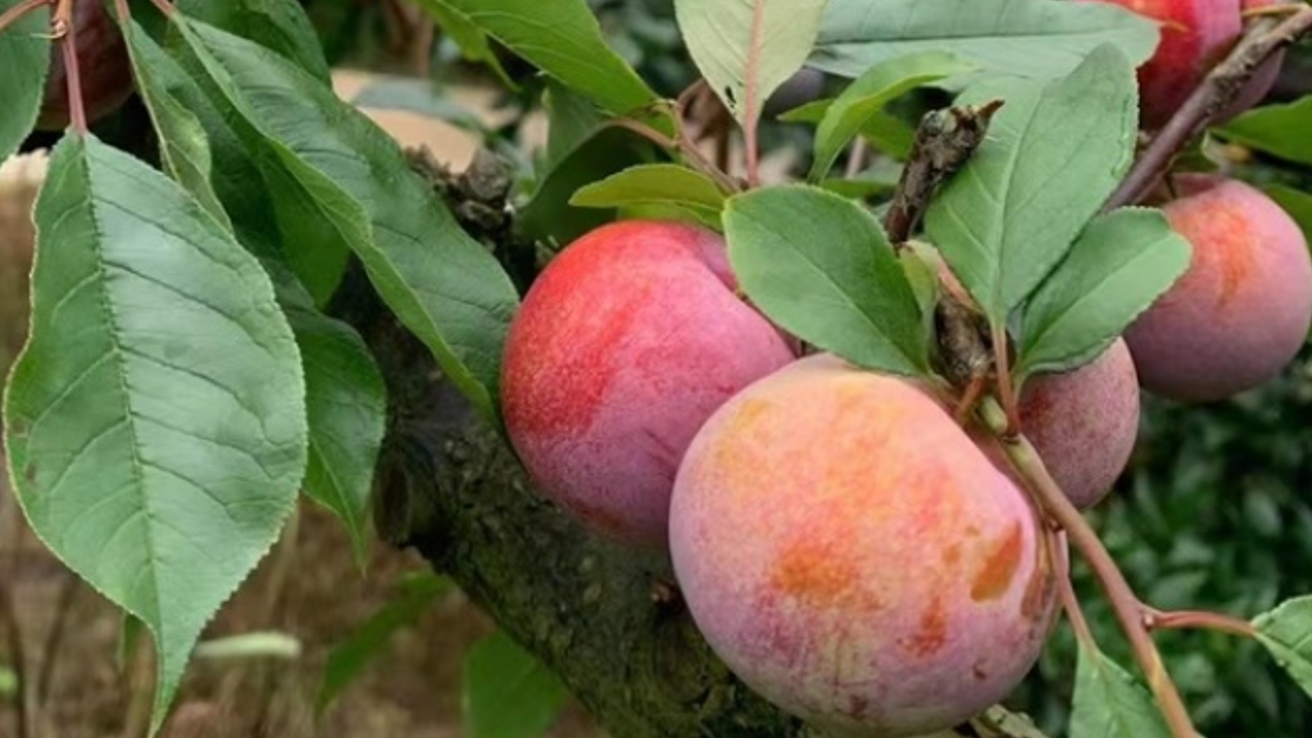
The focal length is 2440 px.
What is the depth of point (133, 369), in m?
0.355
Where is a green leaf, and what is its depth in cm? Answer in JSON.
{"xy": [154, 400], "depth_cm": 35.2}
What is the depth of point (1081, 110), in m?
0.380
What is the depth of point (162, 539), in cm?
34.1
